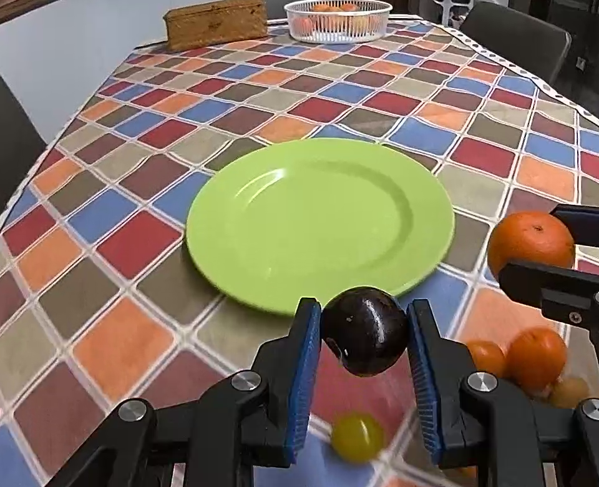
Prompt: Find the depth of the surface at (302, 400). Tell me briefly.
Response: The range from the camera to the surface at (302, 400) is 87mm.

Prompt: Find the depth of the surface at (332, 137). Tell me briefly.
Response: The range from the camera to the surface at (332, 137) is 431mm.

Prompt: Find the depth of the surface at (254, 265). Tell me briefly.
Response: The range from the camera to the surface at (254, 265) is 286mm.

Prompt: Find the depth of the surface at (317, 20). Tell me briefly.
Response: The range from the camera to the surface at (317, 20) is 759mm.

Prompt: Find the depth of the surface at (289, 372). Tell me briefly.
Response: The range from the camera to the surface at (289, 372) is 89mm.

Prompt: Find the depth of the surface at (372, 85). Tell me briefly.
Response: The range from the camera to the surface at (372, 85) is 553mm.

